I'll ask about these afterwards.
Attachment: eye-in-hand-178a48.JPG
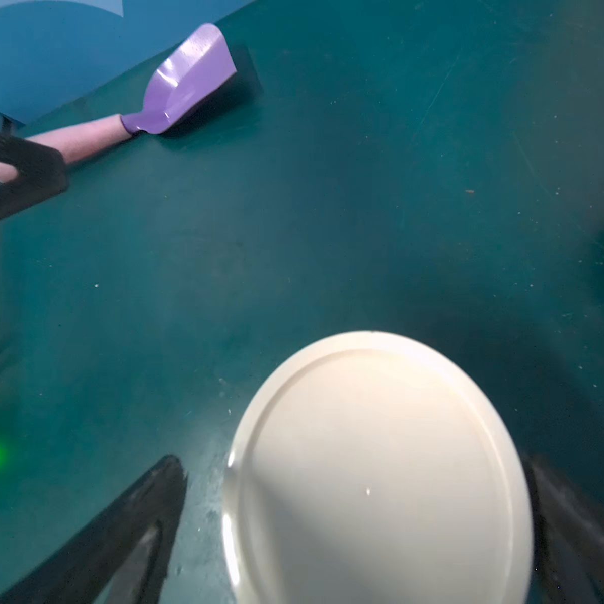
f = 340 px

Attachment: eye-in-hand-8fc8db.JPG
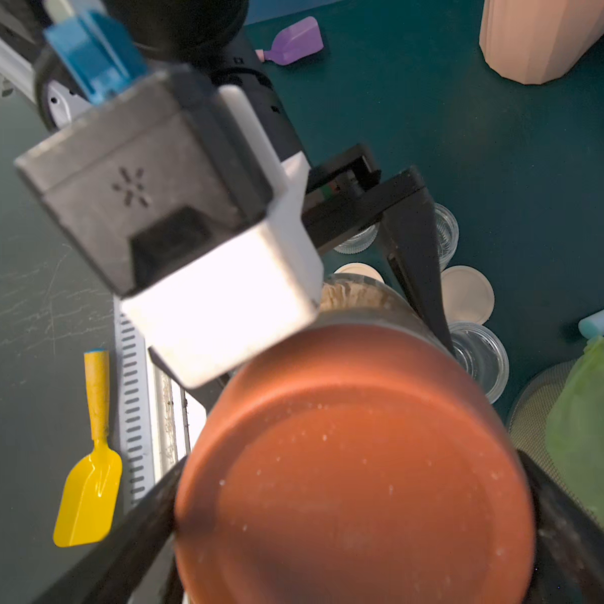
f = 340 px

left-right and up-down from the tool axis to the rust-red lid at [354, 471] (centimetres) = right 0.2; up 2.3
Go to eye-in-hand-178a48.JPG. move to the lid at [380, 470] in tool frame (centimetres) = right 0.9; up 1.2; back 0.7
